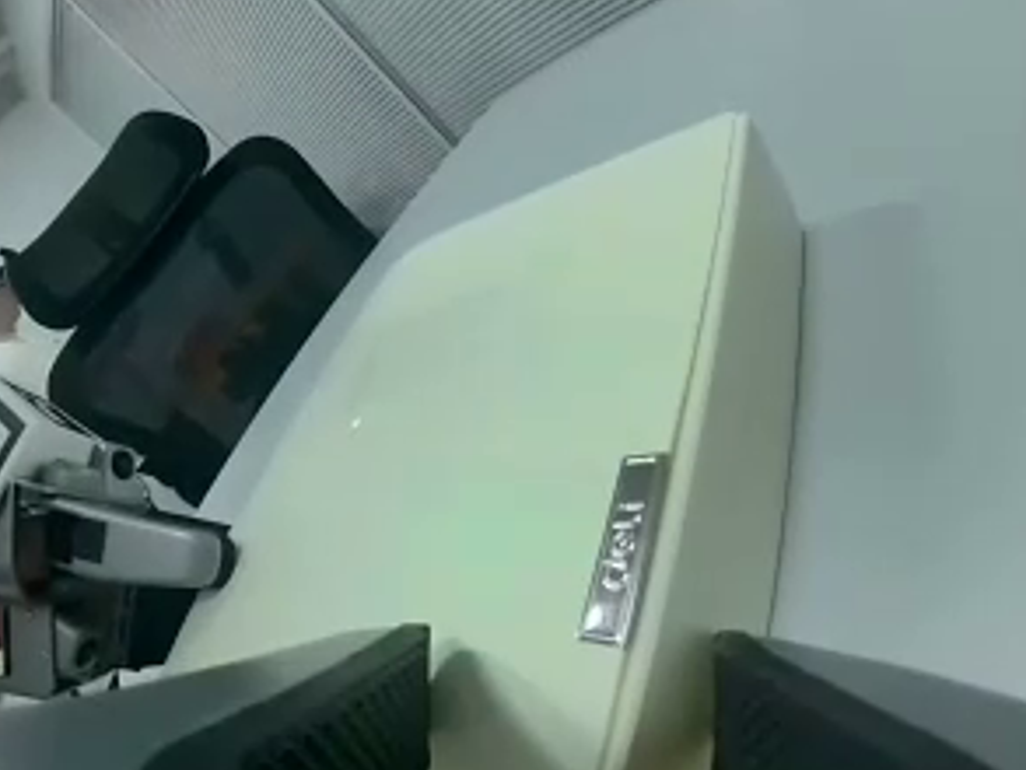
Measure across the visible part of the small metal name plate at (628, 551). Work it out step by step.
True span ~ 3.7 cm
Edge pixels: (602, 645), (646, 455)
Apparent span = sqrt((646 - 602)**2 + (645 - 455)**2) = 195 px
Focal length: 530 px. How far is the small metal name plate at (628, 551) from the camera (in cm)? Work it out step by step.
Depth = focal length * true span / apparent span = 530 * 3.7 / 195 = 10.1 cm
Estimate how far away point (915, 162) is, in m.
0.18
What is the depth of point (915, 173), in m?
0.18
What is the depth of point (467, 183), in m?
0.52
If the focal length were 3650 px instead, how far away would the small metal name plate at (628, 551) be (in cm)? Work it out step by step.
Depth = focal length * true span / apparent span = 3650 * 3.7 / 195 = 69.3 cm
